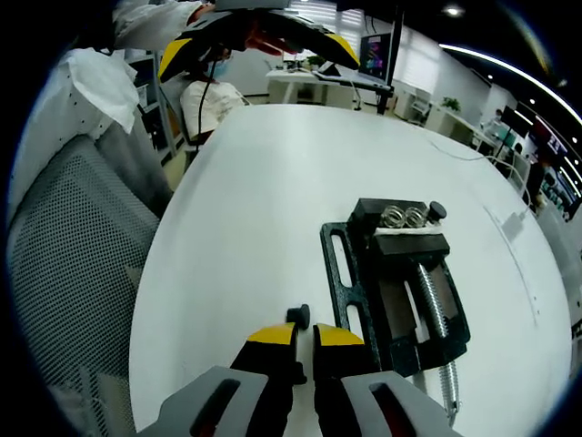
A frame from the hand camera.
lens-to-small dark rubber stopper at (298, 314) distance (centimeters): 13
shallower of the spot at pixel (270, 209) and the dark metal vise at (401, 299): dark metal vise at (401, 299)
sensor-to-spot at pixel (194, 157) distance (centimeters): 68
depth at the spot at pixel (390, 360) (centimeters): 10
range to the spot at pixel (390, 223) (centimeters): 14
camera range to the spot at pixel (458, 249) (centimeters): 19
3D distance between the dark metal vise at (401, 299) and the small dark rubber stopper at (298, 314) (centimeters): 8
